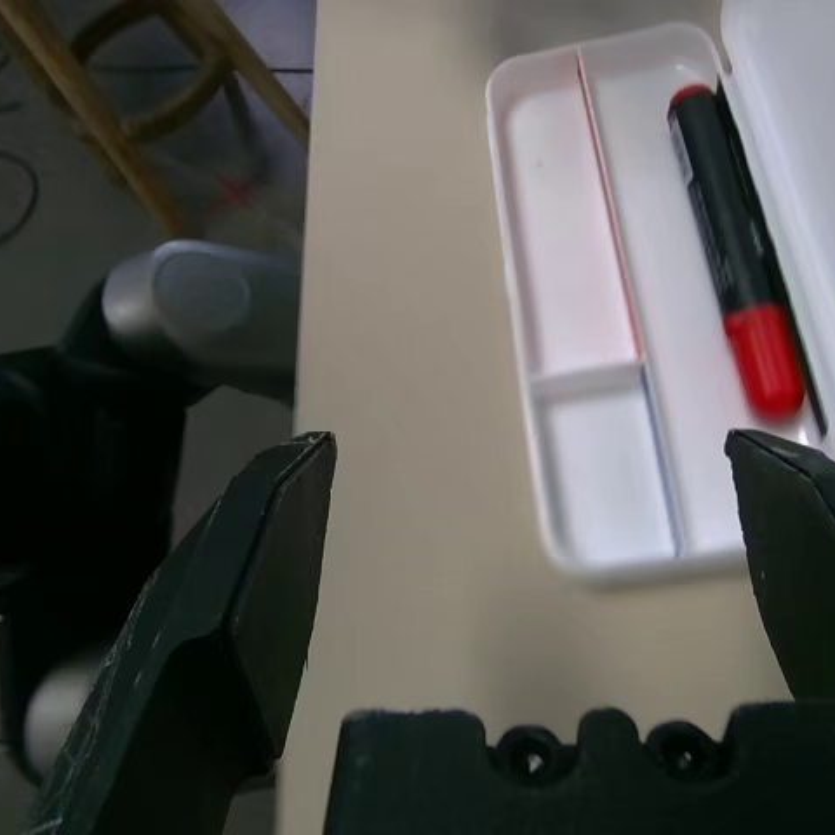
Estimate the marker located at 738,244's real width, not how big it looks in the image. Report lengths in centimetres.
1.9 cm
